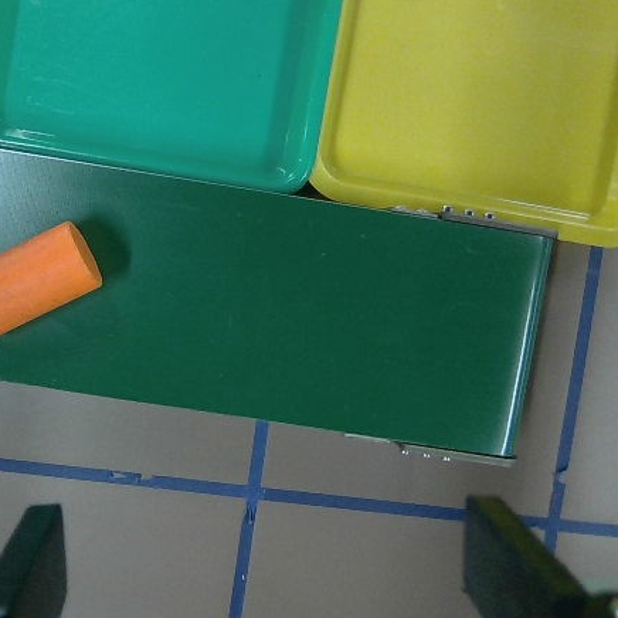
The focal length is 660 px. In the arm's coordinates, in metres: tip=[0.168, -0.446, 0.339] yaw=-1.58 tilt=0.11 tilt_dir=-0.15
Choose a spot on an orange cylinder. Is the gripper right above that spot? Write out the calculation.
Orange cylinder: pixel (46, 271)
Where the gripper would land: (225, 366)
Error right in the image ≈ -0.109 m
Error up in the image ≈ 0.065 m
Image right, in the arm's axes = (cos(yaw), sin(yaw)) = (cos(-1.58), sin(-1.58)) = (-0.009, -1.000)
Image up, in the arm's axes = (-sin(yaw), cos(yaw)) = (1.000, -0.009)
Move = error right × image right + error up × image up = -0.109 × (-0.009, -1.000) + 0.065 × (1.000, -0.009) = (0.066, 0.108) m
Target = tip + move = (0.168, -0.446) + (0.066, 0.108) = (0.234, -0.338) m
Distance to move = √(0.066² + 0.108²) = 0.127 m
Lined up (within 0.02 m)? 0.127 ≥ 0.02, so no
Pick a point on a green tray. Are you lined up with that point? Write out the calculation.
Green tray: pixel (172, 57)
Where the gripper would land: (225, 366)
Error right in the image ≈ -0.031 m
Error up in the image ≈ 0.221 m
Image right, in the arm's axes = (cos(yaw), sin(yaw)) = (cos(-1.58), sin(-1.58)) = (-0.009, -1.000)
Image up, in the arm's axes = (-sin(yaw), cos(yaw)) = (1.000, -0.009)
Move = error right × image right + error up × image up = -0.031 × (-0.009, -1.000) + 0.221 × (1.000, -0.009) = (0.221, 0.029) m
Target = tip + move = (0.168, -0.446) + (0.221, 0.029) = (0.389, -0.417) m
Distance to move = √(0.221² + 0.029²) = 0.223 m
Lined up (within 0.02 m)? 0.223 ≥ 0.02, so no
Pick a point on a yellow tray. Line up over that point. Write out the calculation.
Yellow tray: pixel (496, 85)
Where the gripper would land: (225, 366)
Error right in the image ≈ 0.210 m
Error up in the image ≈ 0.196 m
Image right, in the arm's axes = (cos(yaw), sin(yaw)) = (cos(-1.58), sin(-1.58)) = (-0.009, -1.000)
Image up, in the arm's axes = (-sin(yaw), cos(yaw)) = (1.000, -0.009)
Move = error right × image right + error up × image up = 0.210 × (-0.009, -1.000) + 0.196 × (1.000, -0.009) = (0.194, -0.212) m
Target = tip + move = (0.168, -0.446) + (0.194, -0.212) = (0.362, -0.658) m
Distance to move = √(0.194² + (-0.212)²) = 0.287 m
Lined up already (within 0.02 m)? 0.287 ≥ 0.02, so no
